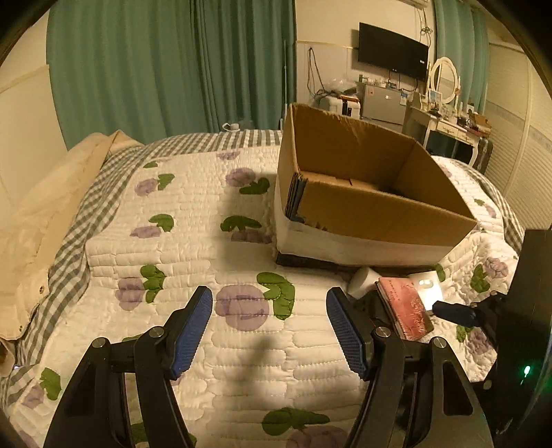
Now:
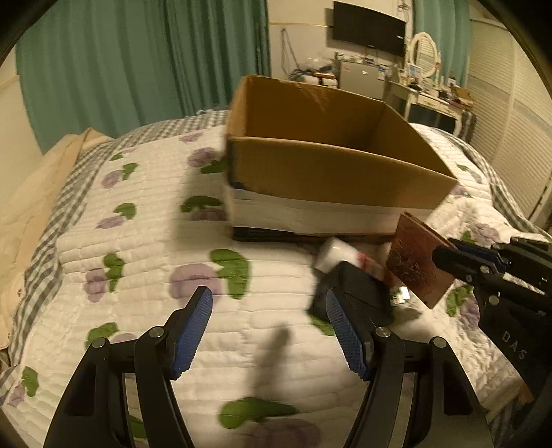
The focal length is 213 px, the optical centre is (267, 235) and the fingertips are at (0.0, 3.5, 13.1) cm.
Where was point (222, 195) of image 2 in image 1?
[261, 219]
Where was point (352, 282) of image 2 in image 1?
[382, 308]
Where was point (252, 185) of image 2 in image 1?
[307, 219]
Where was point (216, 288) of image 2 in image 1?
[263, 309]
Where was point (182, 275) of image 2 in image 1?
[228, 294]
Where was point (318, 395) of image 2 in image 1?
[348, 406]
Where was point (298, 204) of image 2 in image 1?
[342, 239]
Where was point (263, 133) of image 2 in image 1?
[310, 166]
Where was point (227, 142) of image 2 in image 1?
[290, 179]
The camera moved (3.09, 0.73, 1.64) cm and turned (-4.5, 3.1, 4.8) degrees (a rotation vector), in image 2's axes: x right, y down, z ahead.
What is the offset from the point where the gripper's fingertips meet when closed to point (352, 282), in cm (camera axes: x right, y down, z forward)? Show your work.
Match in image 1: (382, 308)
Lens distortion: too large to triangulate
Depth by eye ~ 15.1 cm
Right of the camera ~ 6.4 cm
Down from the camera ~ 3.5 cm
Offset = (right, down, depth) - fingertips = (6.4, 3.5, 15.1) - (0.0, 3.5, 13.1) = (6.4, 0.0, 2.0) cm
If I closed now, would that point be between the fingertips? no
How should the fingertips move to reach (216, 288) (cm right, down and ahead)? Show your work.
Match in image 1: (263, 309)
Lens distortion: small
Corrected for the turn = (263, 309) rotated by (4.5, -3.1, -4.8) degrees = (257, 291)
Shift in x = 257 - 216 = 41 px
Pixels from centre = 257 - 267 = -10 px
Depth = (focal length * move right - pixels from centre * move ahead) / shift = (213 * 3.09 - (-10) * 1.64) / 41 = (658.17 - (-16.4)) / 41 = 674.57 / 41 = 16.5 cm
Right of the camera ~ -4.1 cm
Down from the camera ~ 4.3 cm
Offset = (right, down, depth) - fingertips = (-4.1, 4.3, 16.5) - (0.0, 3.5, 13.1) = (-4.1, 0.8, 3.4) cm
If I closed now, would that point be between the fingertips? no
